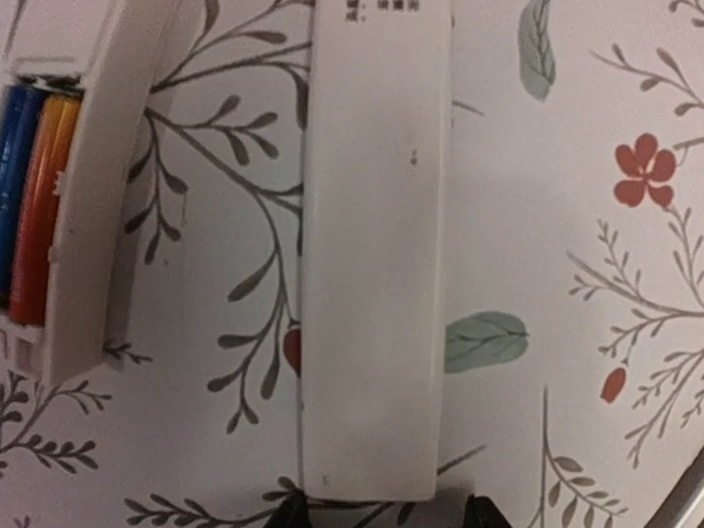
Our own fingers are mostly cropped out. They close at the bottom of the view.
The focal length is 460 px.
The blue battery seen at <24, 102> within 20 cm of the fingers' ends? Answer yes or no.
yes

Which way is the orange battery seen at <60, 112> from the gripper, left or right?
left

Question for the scene: gripper goes 2 cm ahead in its facing direction — is the orange battery seen at <60, 112> still beyond it? Answer yes or no.
no

